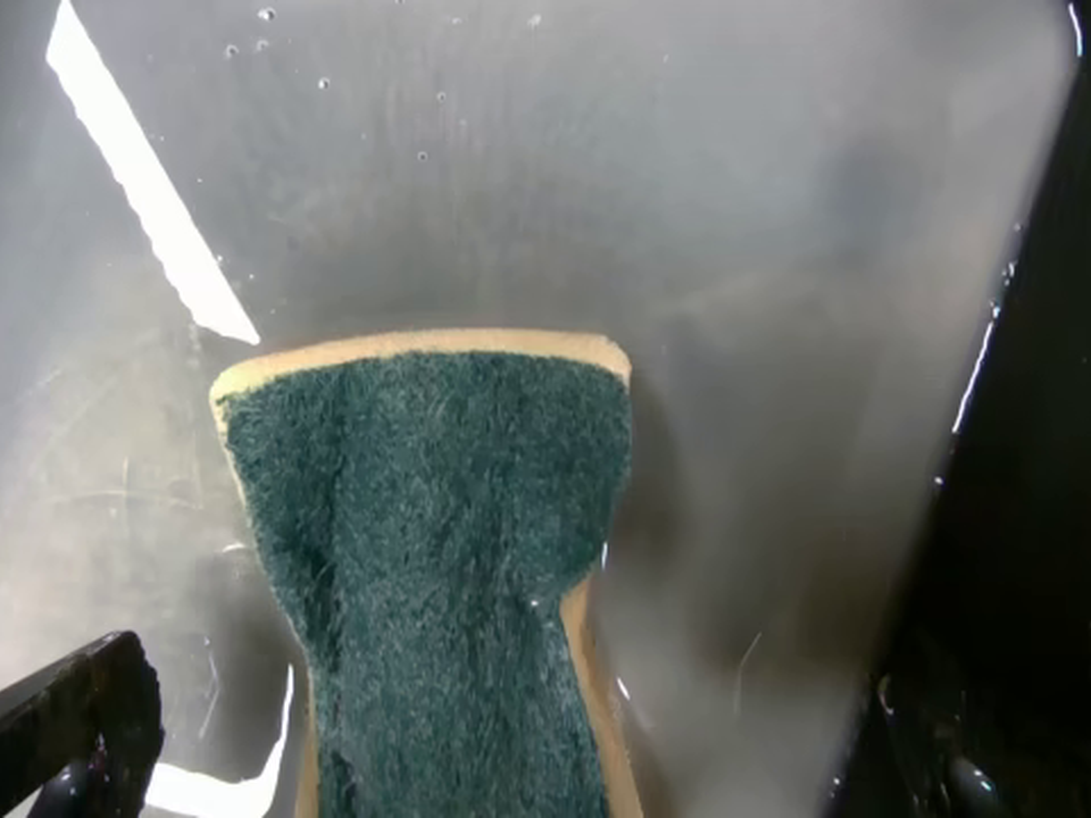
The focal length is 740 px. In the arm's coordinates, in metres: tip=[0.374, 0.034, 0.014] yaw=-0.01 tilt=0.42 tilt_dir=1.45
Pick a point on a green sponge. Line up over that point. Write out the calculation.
Green sponge: pixel (432, 566)
Spot straight below the gripper: (516, 671)
Offset right in the picture ≈ -0.011 m
Offset up in the picture ≈ 0.015 m
Picture right, in the arm's axes = (cos(yaw), sin(yaw)) = (cos(-0.01), sin(-0.01)) = (1.000, -0.010)
Picture up, in the arm's axes = (-sin(yaw), cos(yaw)) = (0.010, 1.000)
Move = offset right × picture right + offset up × picture up = -0.011 × (1.000, -0.010) + 0.015 × (0.010, 1.000) = (-0.011, 0.015) m
Goal = tip + move = (0.374, 0.034) + (-0.011, 0.015) = (0.363, 0.049) m
Distance to move = √((-0.011)² + 0.015²) = 0.019 m
Lined up to begin with (within 0.02 m)? 0.019 < 0.02, so yes
